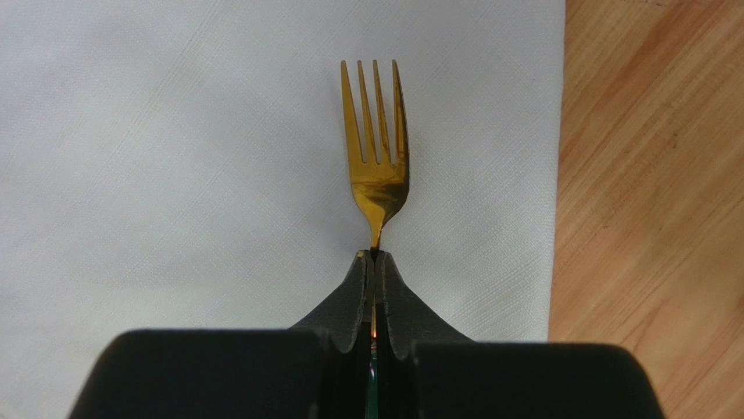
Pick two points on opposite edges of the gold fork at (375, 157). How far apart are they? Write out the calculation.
True size ≈ 2.2 cm
Endpoints: (348, 160), (408, 154)
Size in pixels = √((408 − 348)² + (160 − 154)²) = 60 px
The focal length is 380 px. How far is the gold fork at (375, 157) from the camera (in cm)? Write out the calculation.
Depth = focal length × true size ÷ size in pixels = 380 × 2.2 ÷ 60 = 13.9 cm
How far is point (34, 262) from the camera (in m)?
0.170
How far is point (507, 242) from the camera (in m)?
0.151
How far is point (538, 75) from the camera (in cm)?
13.6
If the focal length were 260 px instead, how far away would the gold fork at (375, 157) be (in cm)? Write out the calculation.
Depth = focal length × true size ÷ size in pixels = 260 × 2.2 ÷ 60 = 9.5 cm
